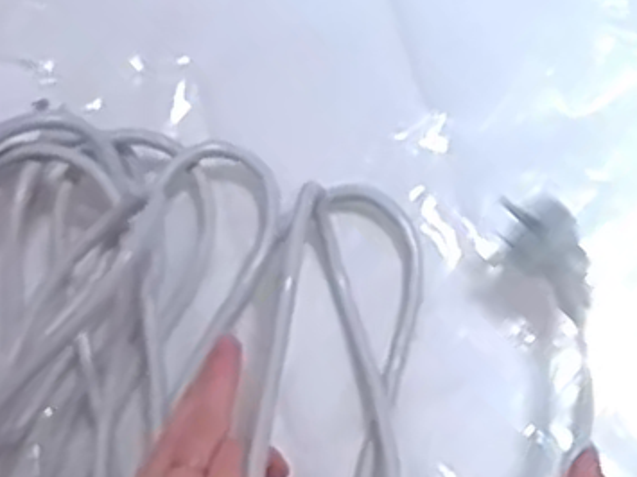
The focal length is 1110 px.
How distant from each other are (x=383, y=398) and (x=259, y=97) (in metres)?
0.16

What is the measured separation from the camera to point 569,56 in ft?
1.80

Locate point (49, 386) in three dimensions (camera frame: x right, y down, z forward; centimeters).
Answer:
(-11.9, 6.6, 49.1)

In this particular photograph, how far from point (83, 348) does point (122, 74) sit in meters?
0.14

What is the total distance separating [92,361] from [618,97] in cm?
28.0

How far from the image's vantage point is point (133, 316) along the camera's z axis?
1.654ft

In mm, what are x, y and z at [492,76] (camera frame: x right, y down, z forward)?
(86, -79, 547)

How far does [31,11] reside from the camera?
22.70 inches

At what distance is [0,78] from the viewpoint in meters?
0.54

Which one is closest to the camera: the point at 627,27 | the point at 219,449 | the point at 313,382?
the point at 219,449

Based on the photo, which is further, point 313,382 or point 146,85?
point 146,85

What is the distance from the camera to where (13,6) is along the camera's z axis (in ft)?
1.91

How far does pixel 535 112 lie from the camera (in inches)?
21.17

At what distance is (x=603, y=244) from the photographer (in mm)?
522

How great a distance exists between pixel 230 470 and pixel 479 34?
0.839 ft

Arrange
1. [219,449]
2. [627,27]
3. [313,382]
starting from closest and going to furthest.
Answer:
[219,449] < [313,382] < [627,27]

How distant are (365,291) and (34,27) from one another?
0.22 meters

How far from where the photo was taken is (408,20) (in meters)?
0.57

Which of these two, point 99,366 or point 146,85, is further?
point 146,85

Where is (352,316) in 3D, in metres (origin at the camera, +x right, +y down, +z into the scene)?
(0.015, 0.036, 0.501)

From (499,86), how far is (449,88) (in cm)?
2.5

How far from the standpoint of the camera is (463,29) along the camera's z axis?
0.56 metres

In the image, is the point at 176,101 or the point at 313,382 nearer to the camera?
the point at 313,382
